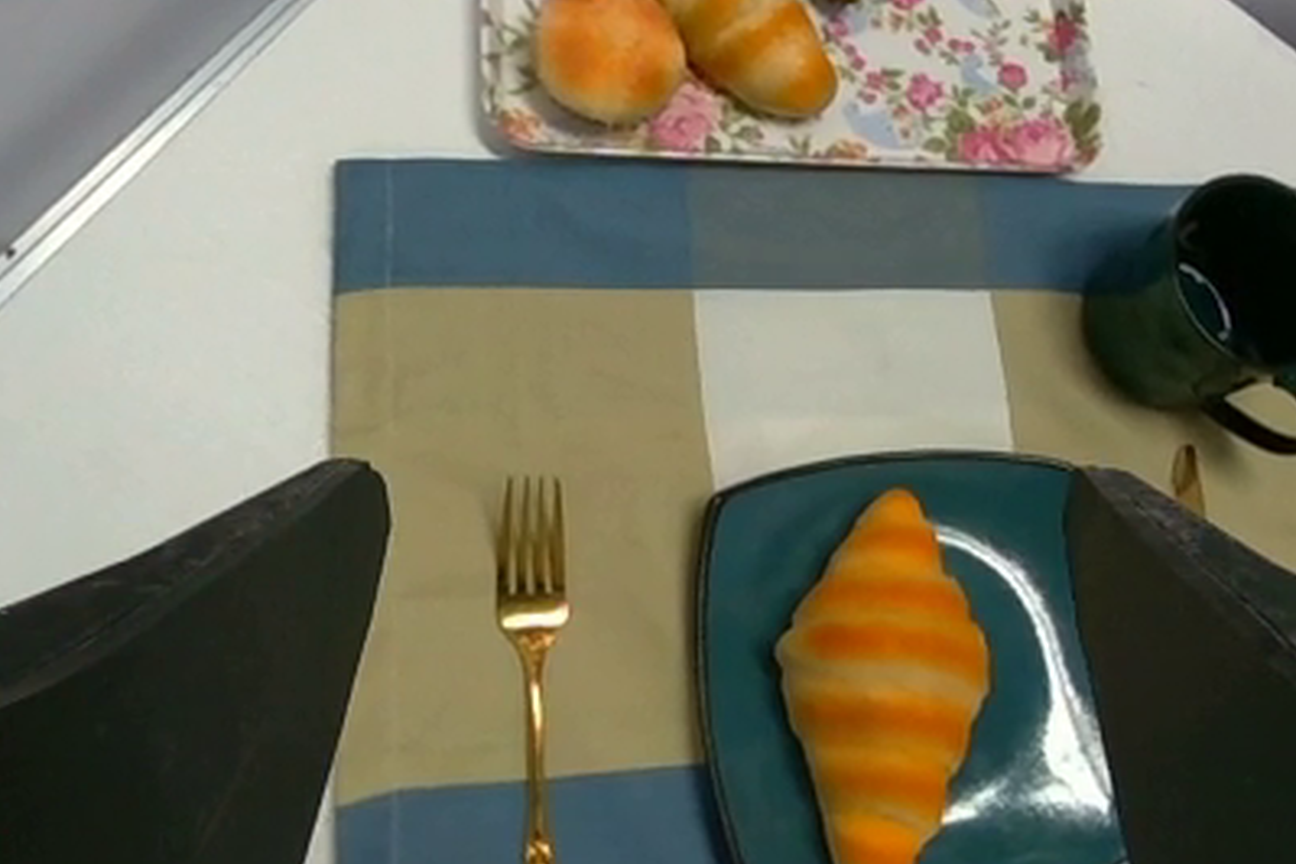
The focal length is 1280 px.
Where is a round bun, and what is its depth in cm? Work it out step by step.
Position in the image: (612, 63)
Opposite edges: (537, 50), (683, 50)
Span in pixels = 683 - 537 = 146 px
True span ≈ 6.3 cm
Distance from the camera = focal length × true span / span in pixels = 1280 × 6.3 / 146 = 55.2 cm
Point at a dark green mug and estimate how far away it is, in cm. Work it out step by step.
Position in the image: (1232, 293)
Opposite edges: (1191, 407), (1276, 183)
Span in pixels = √((1276 - 1191)² + (407 - 183)²) = 240 px
True span ≈ 10.6 cm
Distance from the camera = focal length × true span / span in pixels = 1280 × 10.6 / 240 = 56.5 cm
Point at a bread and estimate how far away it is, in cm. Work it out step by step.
Position in the image: (888, 657)
Opposite edges: (795, 726), (988, 669)
Span in pixels = √((988 - 795)² + (726 - 669)²) = 201 px
True span ≈ 7.7 cm
Distance from the camera = focal length × true span / span in pixels = 1280 × 7.7 / 201 = 49.0 cm
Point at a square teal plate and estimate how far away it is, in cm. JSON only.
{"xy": [1031, 836], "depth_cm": 50.8}
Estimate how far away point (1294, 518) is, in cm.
60.1
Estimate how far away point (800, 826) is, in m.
0.487
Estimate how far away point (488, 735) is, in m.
0.484
